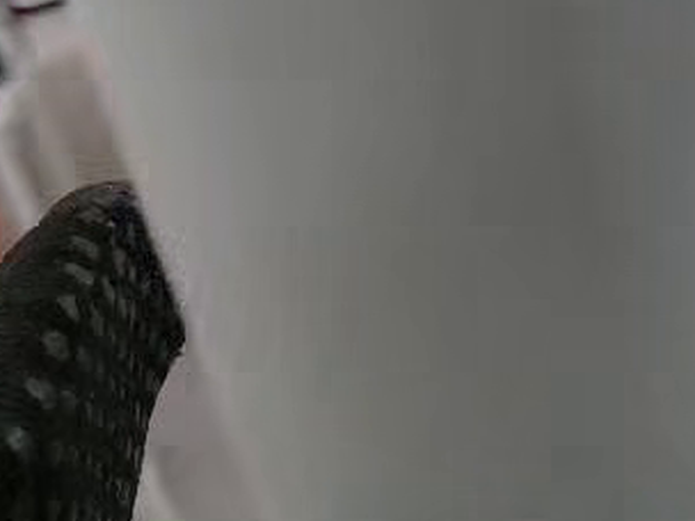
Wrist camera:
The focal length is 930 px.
The range from the camera to the point at (26,298) is 0.071 m.
The point at (142,382) has a depth from the camera of 0.077 m.
The estimated depth of the point at (51,346) from the camera is 0.068 m.
The point at (120,506) has a depth from the camera of 0.073 m.
